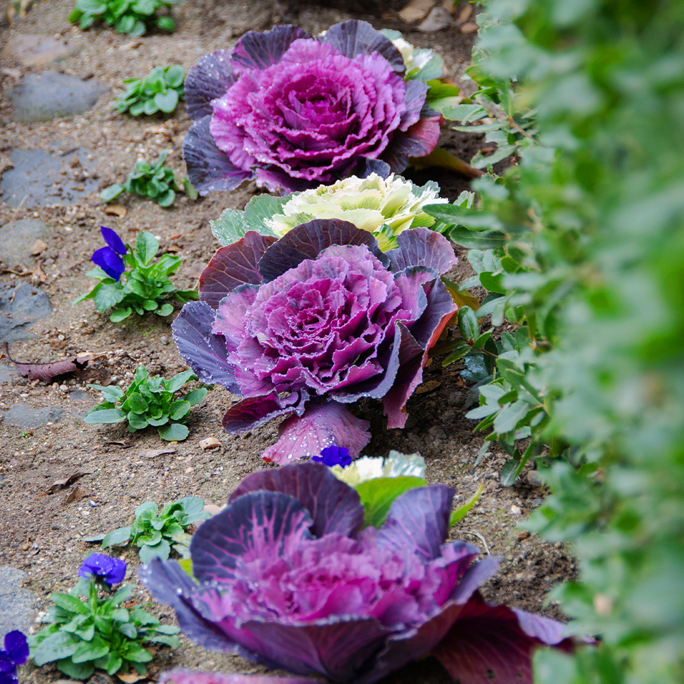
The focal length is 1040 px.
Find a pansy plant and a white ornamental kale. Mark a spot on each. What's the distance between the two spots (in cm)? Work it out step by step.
Pansy plant: at (134, 278), depth ≈ 121.2 cm
White ornamental kale: at (363, 206), depth ≈ 108.1 cm
Offset across the image ≈ 27.3 cm
Depth offset = 121.2 − 108.1 = 13.1 cm
Distance = √(offset across the image² + depth offset²) = √(27.3² + 13.1²) = 30.3 cm
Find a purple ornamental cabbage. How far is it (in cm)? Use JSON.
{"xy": [318, 328], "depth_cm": 97.4}
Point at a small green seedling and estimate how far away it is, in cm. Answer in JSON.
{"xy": [97, 632], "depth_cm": 86.1}
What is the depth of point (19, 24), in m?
1.783
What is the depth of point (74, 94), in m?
1.596
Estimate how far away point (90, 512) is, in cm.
99.7
